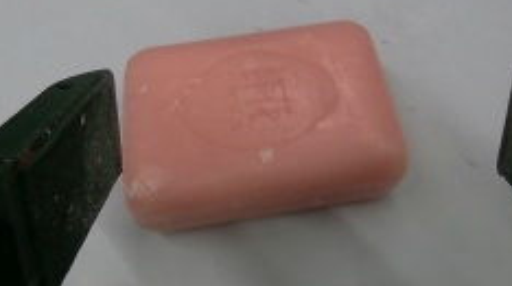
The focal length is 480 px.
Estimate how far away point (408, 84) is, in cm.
16.7
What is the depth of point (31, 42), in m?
0.184
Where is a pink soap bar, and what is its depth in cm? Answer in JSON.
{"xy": [263, 118], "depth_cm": 12.9}
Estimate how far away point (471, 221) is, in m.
0.139
